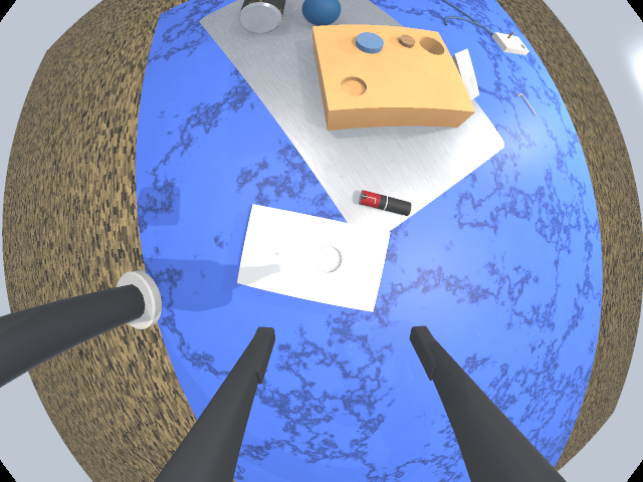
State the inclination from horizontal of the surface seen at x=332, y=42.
0°
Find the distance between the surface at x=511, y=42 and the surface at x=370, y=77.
18 inches
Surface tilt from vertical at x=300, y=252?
90°
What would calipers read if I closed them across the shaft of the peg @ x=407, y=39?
1 inch
